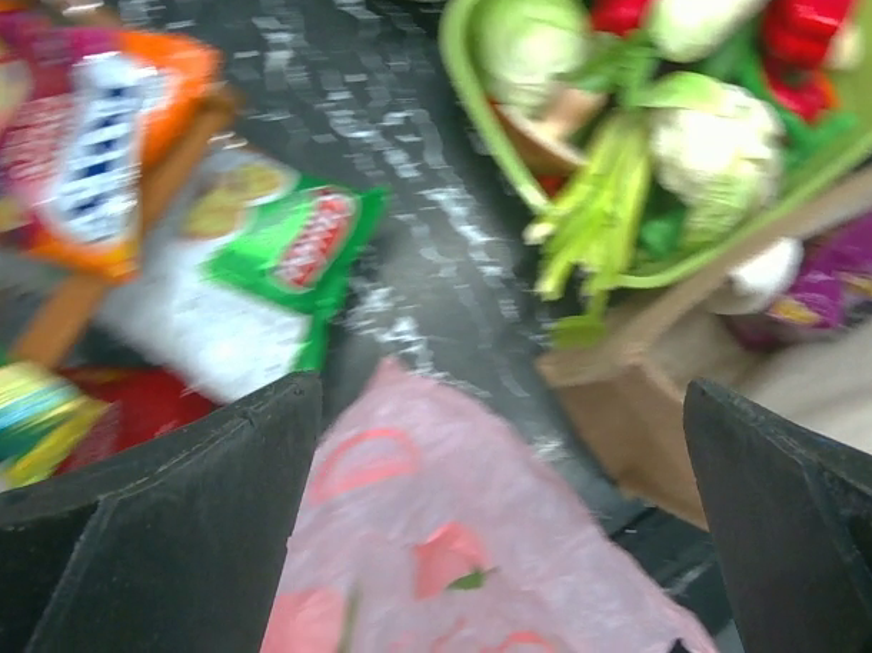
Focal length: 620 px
[INFO] end effector tip to the wooden rack at (46,327) distance: 0.30 meters
[INFO] tool tip to the purple packet at (866,260): 0.39 meters
